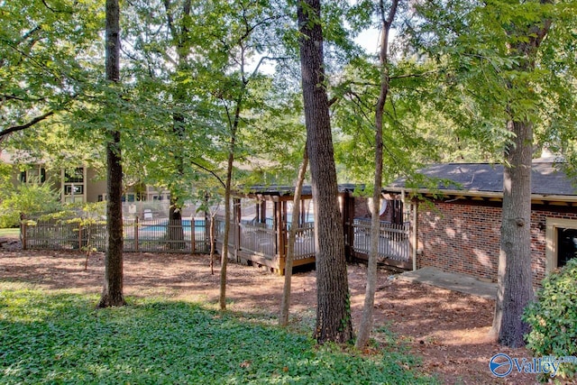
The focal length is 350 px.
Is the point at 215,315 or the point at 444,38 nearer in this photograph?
the point at 444,38

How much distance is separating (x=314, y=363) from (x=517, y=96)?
408cm

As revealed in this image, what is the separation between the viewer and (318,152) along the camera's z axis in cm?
520

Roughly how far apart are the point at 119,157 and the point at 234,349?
418 centimetres

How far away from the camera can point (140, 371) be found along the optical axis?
399 cm

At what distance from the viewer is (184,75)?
6930 mm

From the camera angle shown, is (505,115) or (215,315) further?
(215,315)

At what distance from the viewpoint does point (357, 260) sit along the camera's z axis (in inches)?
472

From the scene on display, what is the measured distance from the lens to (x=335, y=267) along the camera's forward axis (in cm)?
514

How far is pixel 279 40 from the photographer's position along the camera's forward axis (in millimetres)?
7023

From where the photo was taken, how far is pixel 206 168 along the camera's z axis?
27.3 feet

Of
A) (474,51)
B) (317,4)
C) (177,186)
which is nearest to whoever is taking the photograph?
(474,51)

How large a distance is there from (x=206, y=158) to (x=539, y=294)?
300 inches

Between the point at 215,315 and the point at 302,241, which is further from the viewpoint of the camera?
the point at 302,241

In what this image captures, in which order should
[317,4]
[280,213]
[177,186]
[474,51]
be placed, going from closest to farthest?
[474,51] < [317,4] < [177,186] < [280,213]

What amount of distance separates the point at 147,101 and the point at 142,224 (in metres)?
9.93

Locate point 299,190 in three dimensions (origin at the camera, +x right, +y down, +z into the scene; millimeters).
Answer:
(215, -34, 6680)

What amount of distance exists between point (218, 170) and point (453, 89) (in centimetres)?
574

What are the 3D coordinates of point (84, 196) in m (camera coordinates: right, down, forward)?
(-14.10, 0.25, 24.19)

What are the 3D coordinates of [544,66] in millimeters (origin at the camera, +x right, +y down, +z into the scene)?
(4166, -2050, 5691)

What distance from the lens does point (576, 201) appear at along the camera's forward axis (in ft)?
24.1

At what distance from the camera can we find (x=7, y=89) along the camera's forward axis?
4855 millimetres

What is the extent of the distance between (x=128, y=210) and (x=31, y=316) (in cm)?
1537
